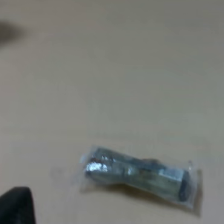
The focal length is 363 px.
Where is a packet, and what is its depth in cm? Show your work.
Location: (143, 175)
Endpoints: (84, 159), (196, 189)
Span in pixels = √((196 - 84)² + (189 - 159)²) = 116 px
Physical span ≈ 12.5 cm
Depth = focal length · physical span / span in pixels = 363 · 12.5 / 116 = 39.1 cm
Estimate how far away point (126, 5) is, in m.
0.621
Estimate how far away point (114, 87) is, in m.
0.503
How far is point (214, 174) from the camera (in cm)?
42.1
